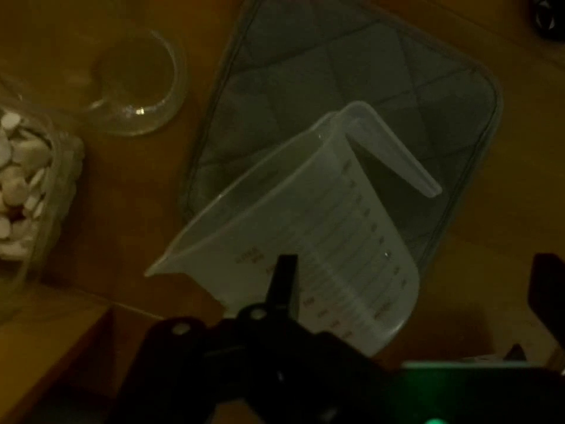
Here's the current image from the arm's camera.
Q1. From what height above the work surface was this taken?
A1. ~338 mm

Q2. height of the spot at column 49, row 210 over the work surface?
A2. ~41 mm

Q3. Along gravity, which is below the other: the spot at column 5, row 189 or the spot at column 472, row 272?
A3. The spot at column 472, row 272

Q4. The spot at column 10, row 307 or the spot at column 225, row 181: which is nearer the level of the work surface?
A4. The spot at column 225, row 181

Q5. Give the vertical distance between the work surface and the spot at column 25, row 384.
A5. ~101 mm

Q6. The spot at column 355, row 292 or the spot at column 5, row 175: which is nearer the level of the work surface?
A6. The spot at column 5, row 175

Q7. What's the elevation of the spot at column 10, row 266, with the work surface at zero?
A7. ~22 mm

